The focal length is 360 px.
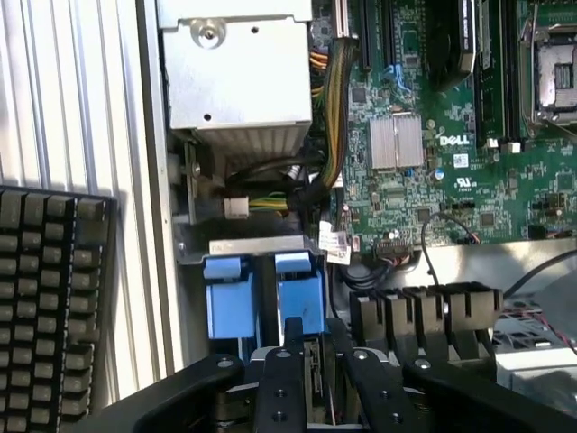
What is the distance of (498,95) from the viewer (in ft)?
0.929

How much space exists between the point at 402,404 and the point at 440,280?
0.895 feet

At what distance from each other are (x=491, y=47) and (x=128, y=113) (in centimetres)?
31.8

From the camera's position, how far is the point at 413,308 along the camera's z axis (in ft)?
0.784

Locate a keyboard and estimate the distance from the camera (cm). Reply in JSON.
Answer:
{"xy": [45, 307], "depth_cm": 28.7}

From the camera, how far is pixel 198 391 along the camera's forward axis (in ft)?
0.295

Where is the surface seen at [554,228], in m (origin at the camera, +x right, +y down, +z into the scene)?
(0.240, 0.007, 0.315)

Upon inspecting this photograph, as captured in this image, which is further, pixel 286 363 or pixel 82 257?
pixel 82 257

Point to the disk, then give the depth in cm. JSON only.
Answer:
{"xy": [297, 298], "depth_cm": 17.1}

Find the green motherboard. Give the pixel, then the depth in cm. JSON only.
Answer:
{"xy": [451, 135], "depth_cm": 30.9}

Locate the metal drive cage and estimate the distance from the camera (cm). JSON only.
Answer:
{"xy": [236, 72], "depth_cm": 15.4}

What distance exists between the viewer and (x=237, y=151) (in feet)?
0.703

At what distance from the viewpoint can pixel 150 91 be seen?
0.149 metres

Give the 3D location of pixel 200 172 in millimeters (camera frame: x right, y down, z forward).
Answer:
(-47, -26, 191)

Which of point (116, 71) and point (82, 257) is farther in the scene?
point (116, 71)

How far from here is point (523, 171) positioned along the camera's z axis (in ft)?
1.031

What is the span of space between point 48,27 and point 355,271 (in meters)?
0.348

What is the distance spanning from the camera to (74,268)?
11.38 inches

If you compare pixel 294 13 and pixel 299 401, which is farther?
pixel 294 13

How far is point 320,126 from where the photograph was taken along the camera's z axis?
0.301m

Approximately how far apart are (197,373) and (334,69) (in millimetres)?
192
